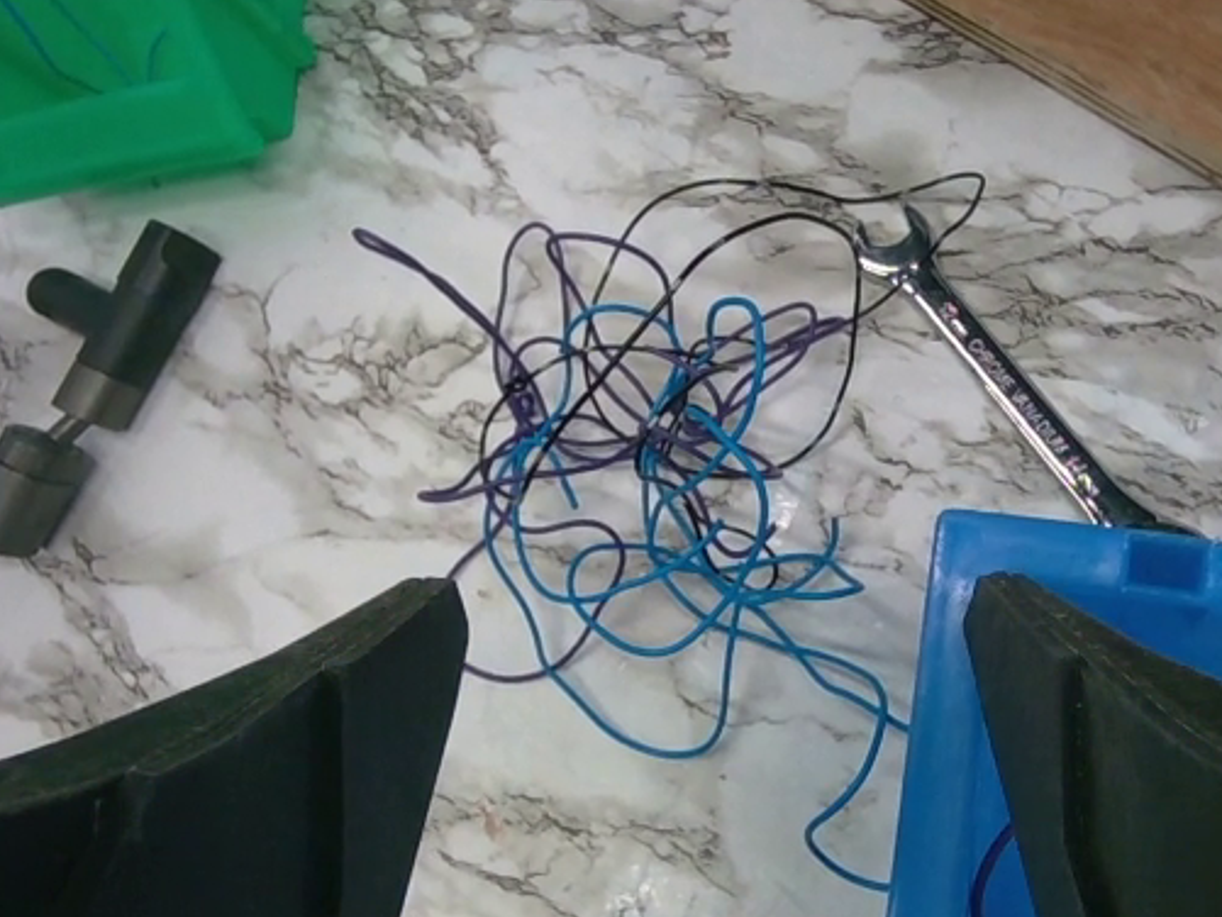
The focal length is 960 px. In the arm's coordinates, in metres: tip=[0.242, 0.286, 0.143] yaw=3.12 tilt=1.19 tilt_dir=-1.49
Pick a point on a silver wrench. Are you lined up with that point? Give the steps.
Silver wrench: at (906, 264)
Where the gripper would land if lowered straight down: (846, 681)
Error right in the image ≈ 0.024 m
Error up in the image ≈ 0.124 m
Image right, in the arm's axes = (cos(yaw), sin(yaw)) = (cos(3.12), sin(3.12)) = (-1.000, 0.022)
Image up, in the arm's axes = (-sin(yaw), cos(yaw)) = (-0.022, -1.000)
Move = error right · image right + error up · image up = 0.024 · (-1.000, 0.022) + 0.124 · (-0.022, -1.000) = (-0.027, -0.123) m
Target = tip + move = (0.242, 0.286) + (-0.027, -0.123) = (0.215, 0.163) m
Distance to move = √((-0.027)² + (-0.123)²) = 0.126 m
Lined up (within 0.02 m)? 0.126 ≥ 0.02, so no
